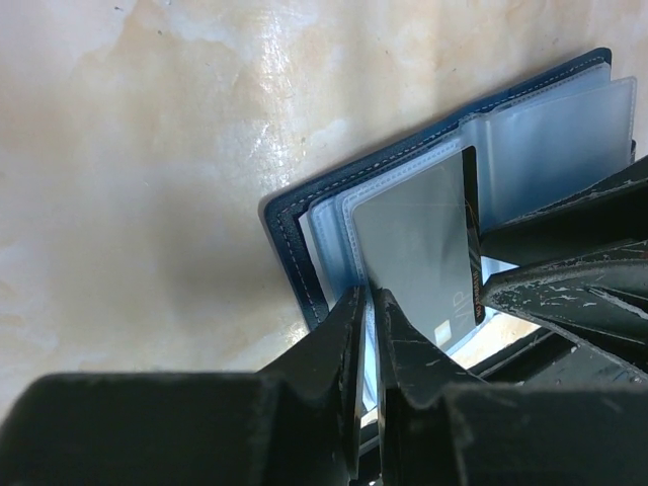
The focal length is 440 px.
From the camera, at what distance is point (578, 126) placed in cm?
16.9

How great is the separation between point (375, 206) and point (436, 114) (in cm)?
4.1

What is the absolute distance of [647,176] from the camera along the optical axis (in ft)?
0.465

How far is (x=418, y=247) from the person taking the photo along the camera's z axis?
153mm

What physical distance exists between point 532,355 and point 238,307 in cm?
20.1

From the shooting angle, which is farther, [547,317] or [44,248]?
[547,317]

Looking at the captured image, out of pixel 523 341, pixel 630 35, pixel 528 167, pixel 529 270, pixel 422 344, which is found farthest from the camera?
pixel 523 341

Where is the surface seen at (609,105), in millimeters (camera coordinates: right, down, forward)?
(121, -58, 173)

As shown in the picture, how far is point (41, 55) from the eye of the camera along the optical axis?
93 mm

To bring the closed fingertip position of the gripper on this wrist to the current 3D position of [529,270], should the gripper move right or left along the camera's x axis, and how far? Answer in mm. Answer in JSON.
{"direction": "right", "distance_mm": 56}

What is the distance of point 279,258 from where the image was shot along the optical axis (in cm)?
13.6

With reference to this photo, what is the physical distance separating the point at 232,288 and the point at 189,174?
3.6 cm

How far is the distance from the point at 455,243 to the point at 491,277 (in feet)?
0.062

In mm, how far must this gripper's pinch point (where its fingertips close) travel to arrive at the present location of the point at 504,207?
70

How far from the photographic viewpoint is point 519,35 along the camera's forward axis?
15.5 centimetres

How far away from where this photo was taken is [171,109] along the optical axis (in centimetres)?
10.8

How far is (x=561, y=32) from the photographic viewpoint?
16.5 centimetres

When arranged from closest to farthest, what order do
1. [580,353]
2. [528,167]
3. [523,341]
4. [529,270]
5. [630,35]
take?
[529,270] < [528,167] < [630,35] < [523,341] < [580,353]

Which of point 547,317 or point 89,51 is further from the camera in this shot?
point 547,317

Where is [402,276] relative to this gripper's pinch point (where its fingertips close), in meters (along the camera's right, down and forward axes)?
(0.013, -0.007, 0.005)

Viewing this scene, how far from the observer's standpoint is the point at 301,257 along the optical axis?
136mm

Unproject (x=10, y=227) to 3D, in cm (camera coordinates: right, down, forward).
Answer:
(-6.7, -0.3, 10.1)

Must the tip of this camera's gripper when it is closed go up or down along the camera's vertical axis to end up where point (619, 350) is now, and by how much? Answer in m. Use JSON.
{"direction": "down", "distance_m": 0.020}

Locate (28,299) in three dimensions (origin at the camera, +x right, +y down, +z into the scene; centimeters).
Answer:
(-6.8, 1.3, 10.7)

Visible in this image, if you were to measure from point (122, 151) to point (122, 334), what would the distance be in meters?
0.048

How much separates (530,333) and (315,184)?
17.5cm

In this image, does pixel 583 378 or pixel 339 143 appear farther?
pixel 583 378
